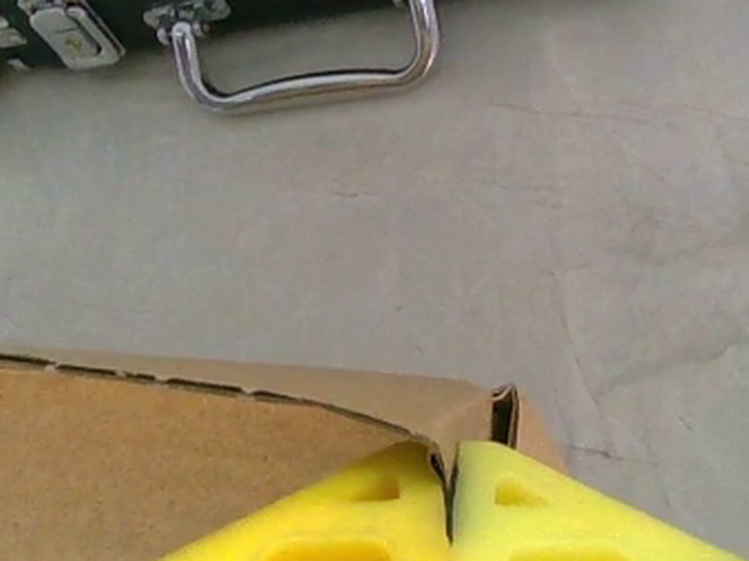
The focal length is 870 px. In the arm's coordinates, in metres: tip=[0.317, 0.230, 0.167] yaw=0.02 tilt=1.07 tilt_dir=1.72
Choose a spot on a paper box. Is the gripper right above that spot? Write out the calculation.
Paper box: pixel (74, 475)
Where the gripper would land: (450, 496)
Offset right in the image ≈ -0.048 m
Offset up in the image ≈ 0.005 m
Image right, in the arm's axes = (cos(yaw), sin(yaw)) = (cos(0.02), sin(0.02)) = (1.000, 0.020)
Image up, in the arm's axes = (-sin(yaw), cos(yaw)) = (-0.020, 1.000)
Move = offset right * image right + offset up * image up = -0.048 * (1.000, 0.020) + 0.005 * (-0.020, 1.000) = (-0.048, 0.004) m
New position = tip + move = (0.317, 0.230) + (-0.048, 0.004) = (0.269, 0.234) m
Length of the move = sqrt((-0.048)^2 + 0.004^2) = 0.048 m
Lined up (within 0.02 m)? 0.048 >= 0.02, so no
